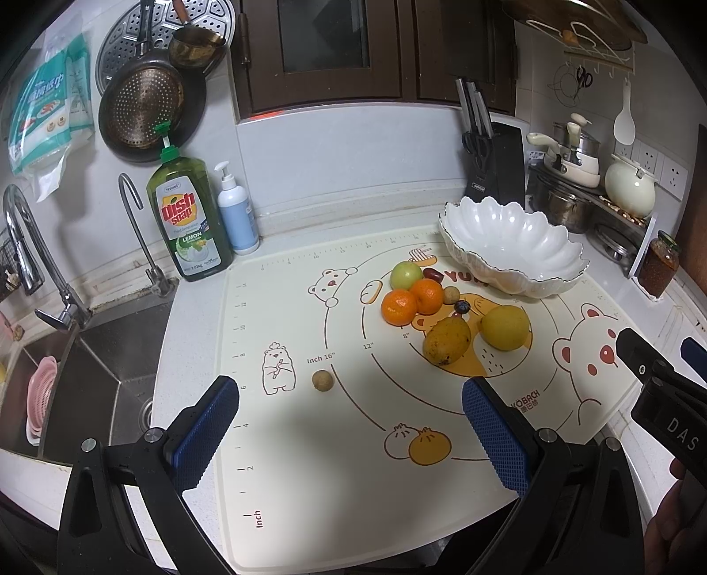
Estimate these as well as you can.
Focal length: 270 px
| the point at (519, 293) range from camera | 34.2 centimetres |
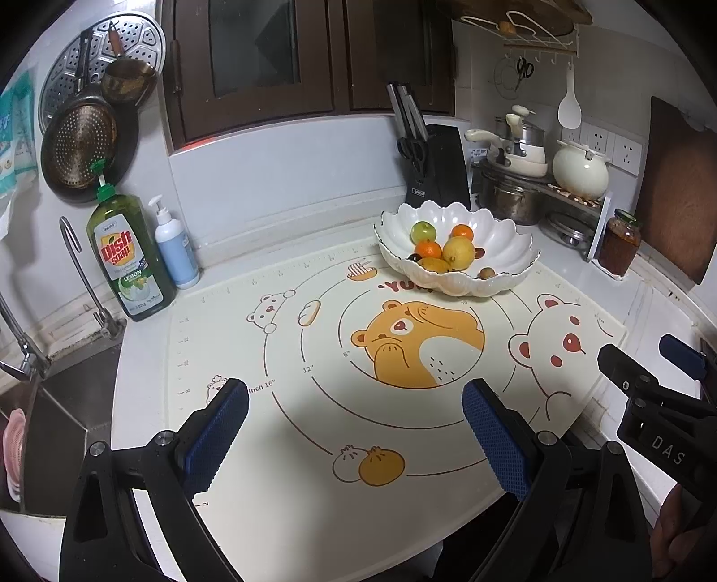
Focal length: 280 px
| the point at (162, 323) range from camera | 39.1 centimetres |
